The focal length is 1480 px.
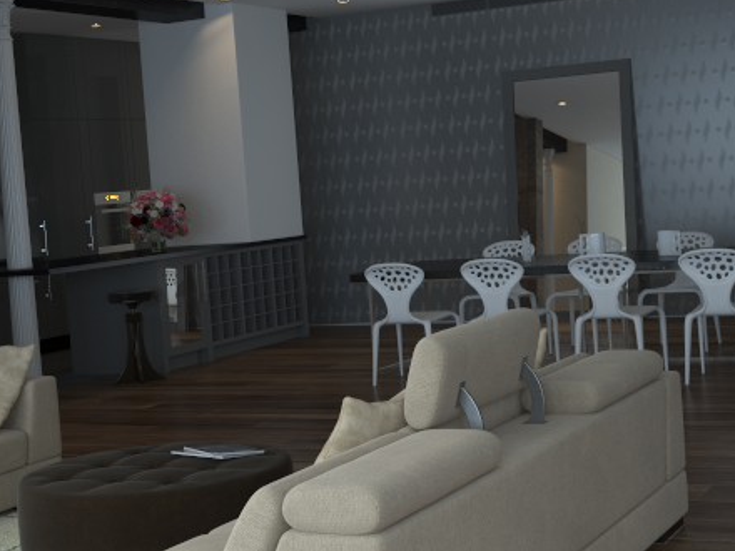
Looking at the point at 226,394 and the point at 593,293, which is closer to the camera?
the point at 593,293

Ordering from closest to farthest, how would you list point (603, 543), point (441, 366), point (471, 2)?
point (441, 366), point (603, 543), point (471, 2)

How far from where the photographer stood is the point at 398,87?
45.9ft

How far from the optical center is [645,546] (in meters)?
5.11

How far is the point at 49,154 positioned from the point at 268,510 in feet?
35.9

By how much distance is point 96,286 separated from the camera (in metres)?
11.9

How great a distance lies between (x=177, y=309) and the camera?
1182 centimetres

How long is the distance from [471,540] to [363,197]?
1059 centimetres

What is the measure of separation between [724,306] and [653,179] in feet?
13.7

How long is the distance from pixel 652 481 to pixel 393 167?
29.8 ft

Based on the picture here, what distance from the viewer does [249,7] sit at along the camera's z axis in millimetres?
12881

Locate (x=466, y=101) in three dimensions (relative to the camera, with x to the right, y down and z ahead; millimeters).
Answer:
(922, -1620, 13694)

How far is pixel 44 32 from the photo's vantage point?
45.3 ft

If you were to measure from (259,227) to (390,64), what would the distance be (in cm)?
226

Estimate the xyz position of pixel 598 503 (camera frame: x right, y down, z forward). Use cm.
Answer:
(73, 72, 468)

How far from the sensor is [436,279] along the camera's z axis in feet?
34.1

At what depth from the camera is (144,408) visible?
9.80 meters

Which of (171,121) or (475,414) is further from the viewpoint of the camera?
(171,121)

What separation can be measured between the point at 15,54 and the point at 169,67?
171 cm

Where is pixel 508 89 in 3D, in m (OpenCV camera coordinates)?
(1.29, -1.70, 13.44)

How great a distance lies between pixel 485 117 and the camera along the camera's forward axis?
1362cm

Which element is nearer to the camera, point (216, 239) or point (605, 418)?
point (605, 418)

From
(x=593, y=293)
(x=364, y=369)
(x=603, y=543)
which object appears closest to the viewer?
(x=603, y=543)
